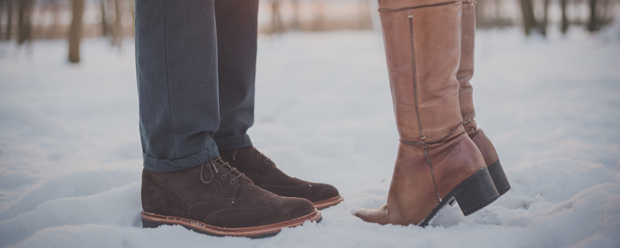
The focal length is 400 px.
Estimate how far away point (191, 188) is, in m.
0.665
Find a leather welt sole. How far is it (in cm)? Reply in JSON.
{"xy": [227, 232], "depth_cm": 65.2}
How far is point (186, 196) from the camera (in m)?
0.666
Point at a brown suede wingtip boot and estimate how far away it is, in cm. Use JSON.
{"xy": [218, 202], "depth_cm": 66.4}
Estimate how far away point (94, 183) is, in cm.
83.2
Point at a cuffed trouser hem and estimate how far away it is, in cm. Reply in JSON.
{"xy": [179, 162], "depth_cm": 65.3}
